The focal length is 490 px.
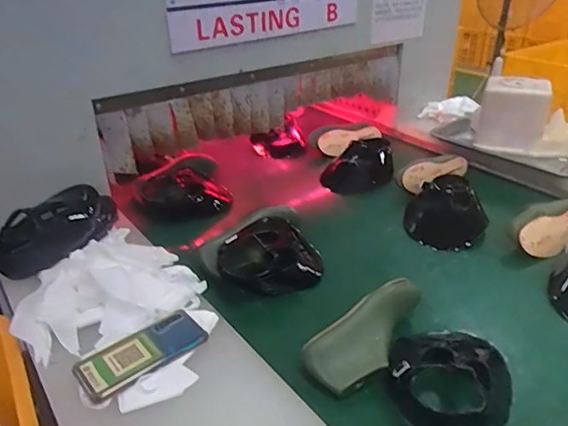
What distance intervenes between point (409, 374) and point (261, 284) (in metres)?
0.317

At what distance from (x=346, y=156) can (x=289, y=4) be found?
1.263ft

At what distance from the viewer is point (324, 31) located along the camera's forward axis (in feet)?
3.883

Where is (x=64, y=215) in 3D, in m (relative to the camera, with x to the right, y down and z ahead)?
(-0.406, 0.006, 0.909)

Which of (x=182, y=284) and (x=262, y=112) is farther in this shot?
(x=262, y=112)

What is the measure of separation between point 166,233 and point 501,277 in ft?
2.383

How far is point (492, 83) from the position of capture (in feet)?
3.991

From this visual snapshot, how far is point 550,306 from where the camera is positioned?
2.696ft

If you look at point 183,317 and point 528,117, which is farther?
point 528,117

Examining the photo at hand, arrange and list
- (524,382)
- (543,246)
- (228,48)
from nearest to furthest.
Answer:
1. (524,382)
2. (543,246)
3. (228,48)

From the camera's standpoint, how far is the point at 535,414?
0.635 metres

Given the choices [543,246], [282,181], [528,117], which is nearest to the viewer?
[543,246]

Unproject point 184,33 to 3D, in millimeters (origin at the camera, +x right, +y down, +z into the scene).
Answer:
(-204, -368, 1008)

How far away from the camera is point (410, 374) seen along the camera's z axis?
608 mm

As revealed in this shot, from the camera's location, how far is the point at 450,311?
2.698ft

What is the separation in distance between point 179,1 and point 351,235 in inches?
23.00

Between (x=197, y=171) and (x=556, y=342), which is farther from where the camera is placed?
(x=197, y=171)

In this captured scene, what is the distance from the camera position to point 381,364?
67.4 centimetres

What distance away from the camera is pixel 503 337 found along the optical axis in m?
0.769

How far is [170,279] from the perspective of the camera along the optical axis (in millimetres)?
769

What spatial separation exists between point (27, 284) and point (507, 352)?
0.787 meters

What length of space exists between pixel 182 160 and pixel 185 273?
0.499 metres

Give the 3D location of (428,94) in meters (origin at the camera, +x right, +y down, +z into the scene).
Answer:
(0.440, -0.358, 1.493)
